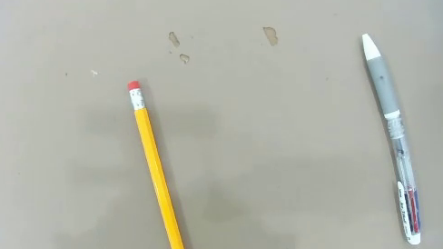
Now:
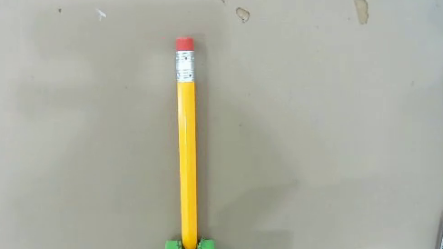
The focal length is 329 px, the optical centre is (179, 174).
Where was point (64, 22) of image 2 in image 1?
[70, 81]
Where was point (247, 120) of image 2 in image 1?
[199, 130]
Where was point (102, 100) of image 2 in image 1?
[99, 130]
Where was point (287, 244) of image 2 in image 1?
[252, 225]
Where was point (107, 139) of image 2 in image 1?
[105, 158]
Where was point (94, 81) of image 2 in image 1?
[93, 118]
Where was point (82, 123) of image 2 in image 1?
[87, 148]
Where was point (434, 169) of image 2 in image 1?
[370, 144]
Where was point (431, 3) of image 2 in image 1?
[331, 13]
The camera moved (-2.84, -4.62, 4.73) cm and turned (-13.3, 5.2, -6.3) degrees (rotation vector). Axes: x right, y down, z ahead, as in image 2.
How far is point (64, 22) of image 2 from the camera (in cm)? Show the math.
Match in image 1: (70, 81)
Lens distortion: too large to triangulate
Depth by eye ≈ 12.3 cm
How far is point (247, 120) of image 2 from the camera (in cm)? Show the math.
Match in image 1: (199, 130)
Lens distortion: small
Without the rotation = (199, 130) rotated by (13.3, -5.2, 6.3) degrees = (179, 50)
Parallax in y = 50 - 120 = -70 px
Pixels from centre = 50 - 174 = -124 px
Depth = (focal length × move down - pixels from centre × move ahead) / parallax = (329 × (-4.62) - (-124) × 4.73) / (-70) = (-1519.98 - (-586.52)) / (-70) = -933.46 / (-70) = 13.3 cm
